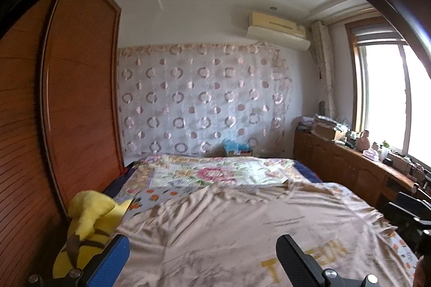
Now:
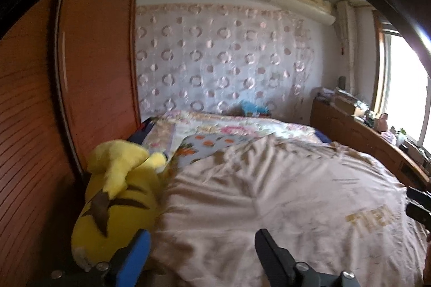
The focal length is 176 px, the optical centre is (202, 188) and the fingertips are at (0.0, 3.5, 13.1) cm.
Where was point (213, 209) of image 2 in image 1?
[132, 254]
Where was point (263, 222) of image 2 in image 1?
[164, 266]
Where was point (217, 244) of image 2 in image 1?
[123, 278]
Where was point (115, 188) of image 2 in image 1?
[84, 232]
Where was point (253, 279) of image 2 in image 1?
out of view
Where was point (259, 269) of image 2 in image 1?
out of view
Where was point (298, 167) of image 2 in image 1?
[228, 214]
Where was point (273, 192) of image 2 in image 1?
[187, 241]
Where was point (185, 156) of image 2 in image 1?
[131, 210]
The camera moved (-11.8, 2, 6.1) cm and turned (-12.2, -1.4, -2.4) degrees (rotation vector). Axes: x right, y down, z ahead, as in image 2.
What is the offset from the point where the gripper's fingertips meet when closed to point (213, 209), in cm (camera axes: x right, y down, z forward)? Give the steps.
Same point in image 1: (132, 254)
Lens distortion: too large to triangulate
Estimated depth ≈ 20.8 cm
Right of the camera = (x − centre x) × depth / focal length = (213 − 202) × 20.8 / 176 = 1.3 cm
Down from the camera = (y − centre y) × depth / focal length = (209 − 188) × 20.8 / 176 = 2.5 cm
Offset = (right, down, depth) − fingertips = (1.3, 2.5, 20.8) − (0.0, 3.5, 13.1) = (1.3, -1.0, 7.7) cm
Would closing now pinch that exact spot? no
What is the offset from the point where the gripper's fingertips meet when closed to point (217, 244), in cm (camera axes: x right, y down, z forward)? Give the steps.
Same point in image 1: (123, 278)
Lens distortion: too large to triangulate
Estimated depth ≈ 17.0 cm
Right of the camera ≈ 1.6 cm
Down from the camera ≈ 5.7 cm
Offset = (right, down, depth) − fingertips = (1.6, 5.7, 17.0) − (0.0, 3.5, 13.1) = (1.6, 2.2, 3.9) cm
Would closing now pinch that exact spot? no
